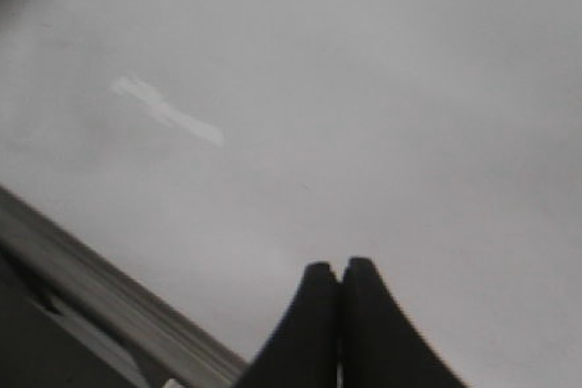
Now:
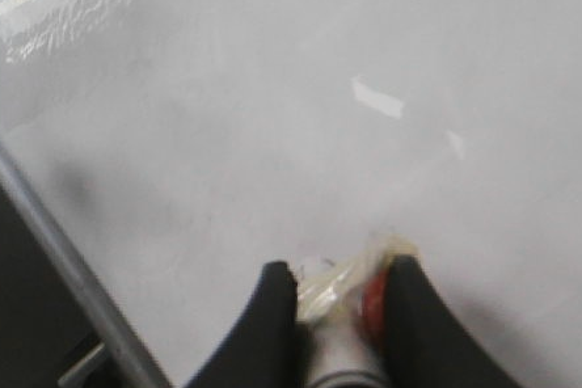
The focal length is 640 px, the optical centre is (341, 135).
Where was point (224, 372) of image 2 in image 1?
on the gripper
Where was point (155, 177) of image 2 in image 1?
out of view
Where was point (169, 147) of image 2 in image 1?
out of view
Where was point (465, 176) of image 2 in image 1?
out of view
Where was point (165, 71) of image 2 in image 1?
out of view
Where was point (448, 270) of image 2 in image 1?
out of view
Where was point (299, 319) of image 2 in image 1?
on the gripper
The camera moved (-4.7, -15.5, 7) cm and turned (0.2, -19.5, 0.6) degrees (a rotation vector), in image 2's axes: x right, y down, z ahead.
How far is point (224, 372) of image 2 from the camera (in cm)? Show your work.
Match in image 1: it moves with the camera, so can't triangulate
Estimated depth: about 7.8 cm
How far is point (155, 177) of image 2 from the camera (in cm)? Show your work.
Match in image 1: out of view, so can't triangulate
Estimated depth: about 33.7 cm
